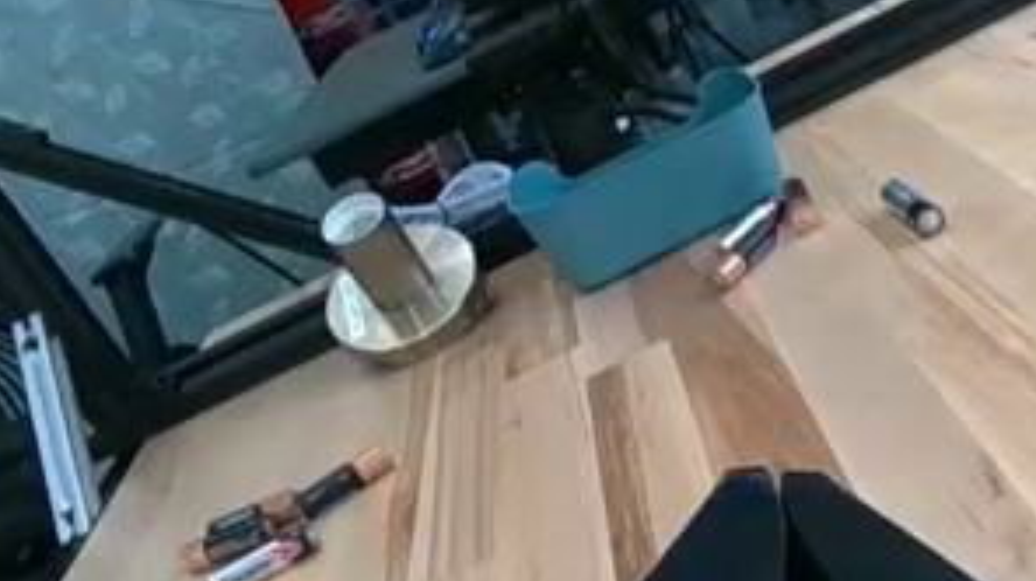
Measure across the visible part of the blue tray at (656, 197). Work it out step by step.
Physical size ≈ 14.1 cm
Edge pixels: (533, 240), (768, 123)
Size in the image = sqrt((768 - 533)^2 + (240 - 123)^2) = 263 px
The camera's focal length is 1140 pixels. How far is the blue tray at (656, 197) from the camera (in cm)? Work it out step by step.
Depth = focal length * physical size / size in the image = 1140 * 14.1 / 263 = 61.1 cm
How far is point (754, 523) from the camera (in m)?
0.09
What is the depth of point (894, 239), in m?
0.53
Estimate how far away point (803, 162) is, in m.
0.67
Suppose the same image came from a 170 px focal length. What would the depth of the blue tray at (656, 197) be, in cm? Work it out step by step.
Depth = focal length * physical size / size in the image = 170 * 14.1 / 263 = 9.1 cm
